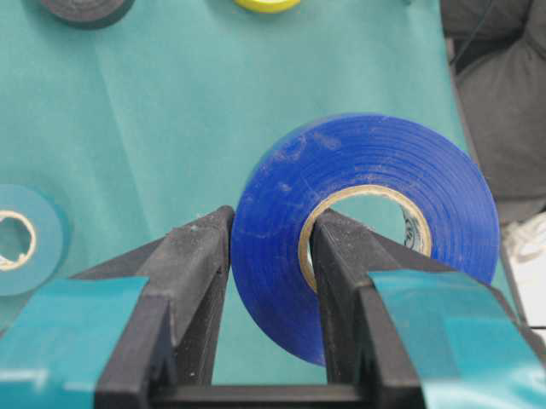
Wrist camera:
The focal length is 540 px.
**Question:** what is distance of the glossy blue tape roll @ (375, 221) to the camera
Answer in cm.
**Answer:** 38.6

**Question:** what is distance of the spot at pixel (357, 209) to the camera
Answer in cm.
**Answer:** 38.5

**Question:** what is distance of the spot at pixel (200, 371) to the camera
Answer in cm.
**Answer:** 11.7

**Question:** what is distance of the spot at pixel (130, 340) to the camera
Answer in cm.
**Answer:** 7.4

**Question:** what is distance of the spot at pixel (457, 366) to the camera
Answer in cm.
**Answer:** 6.8

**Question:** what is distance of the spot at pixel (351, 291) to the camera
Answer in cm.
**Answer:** 9.1

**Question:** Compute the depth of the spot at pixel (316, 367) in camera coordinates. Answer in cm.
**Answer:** 38.2

